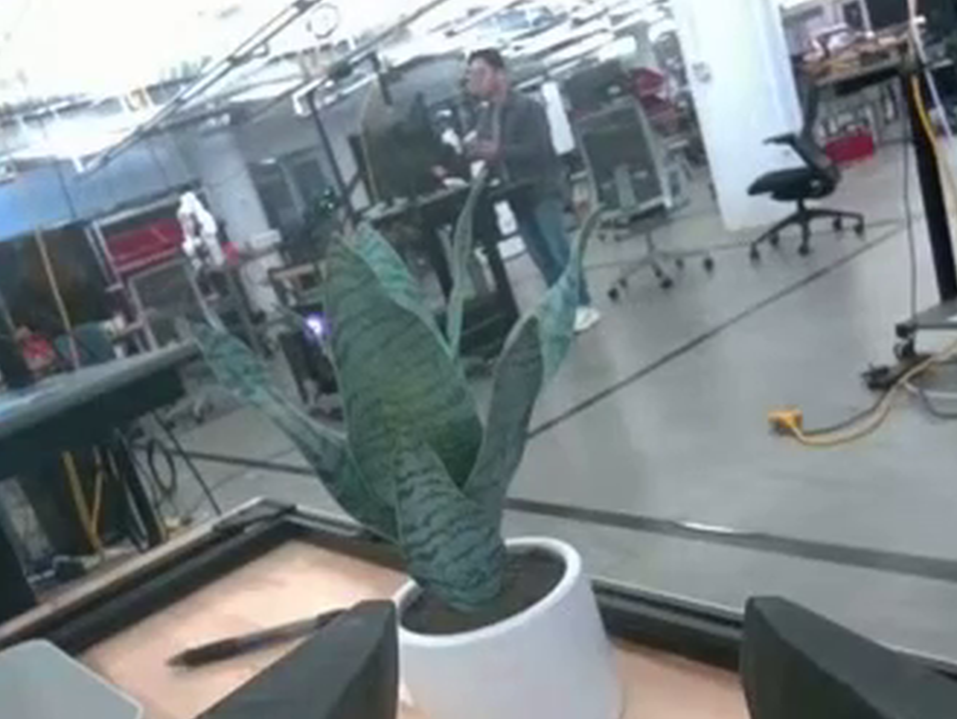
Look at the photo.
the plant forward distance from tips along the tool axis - 25.1 cm.
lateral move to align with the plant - Left by 3.6 cm.
